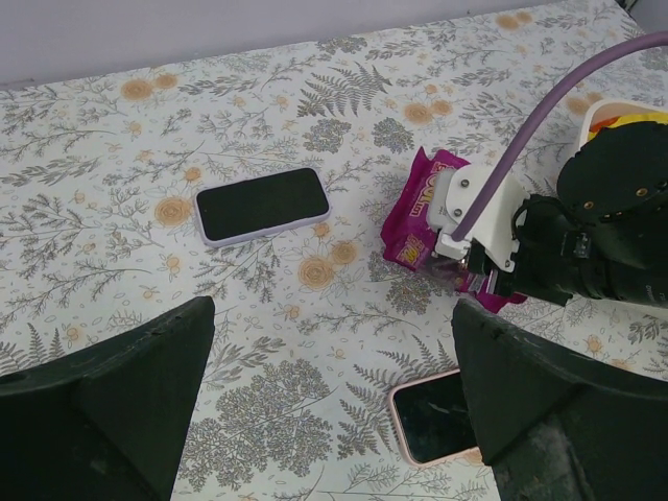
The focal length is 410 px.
Give me the range from the camera to pixel (625, 245). Report lengths in m.
Maybe 0.20 m.

Which is closest to the camera between pixel (377, 72) and pixel (407, 289)?
Pixel (407, 289) is closest.

How far away from the viewer does pixel (249, 419) sit? Report lengths in m.
0.39 m.

